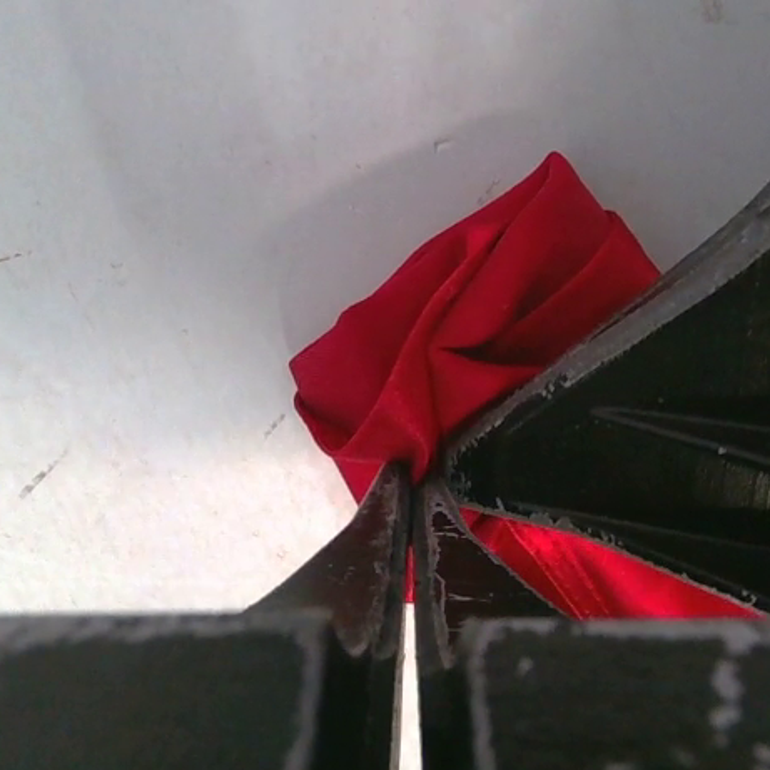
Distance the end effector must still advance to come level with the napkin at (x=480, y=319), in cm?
2.1 cm
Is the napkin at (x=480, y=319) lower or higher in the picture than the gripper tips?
higher
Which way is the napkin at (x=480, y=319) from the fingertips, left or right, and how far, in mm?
right by 13 mm
